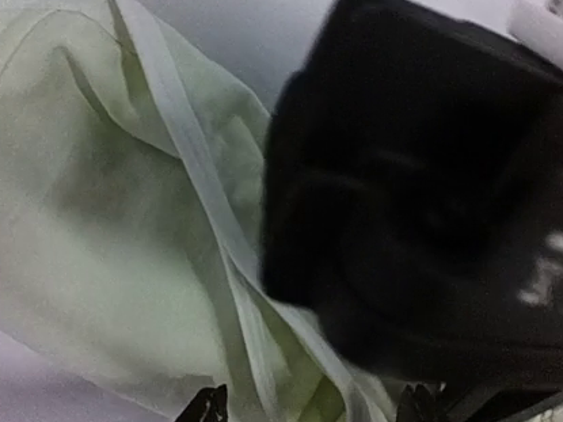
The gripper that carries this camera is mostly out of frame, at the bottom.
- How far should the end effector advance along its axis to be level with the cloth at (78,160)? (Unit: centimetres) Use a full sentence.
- Counting only the direction the gripper points, the cloth at (78,160) is ahead of the jaw tips by 3.1 cm.
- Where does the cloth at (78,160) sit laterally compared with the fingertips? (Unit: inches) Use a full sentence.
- The arm's lateral step to align the jaws with the cloth at (78,160) is 2.2 in to the left.
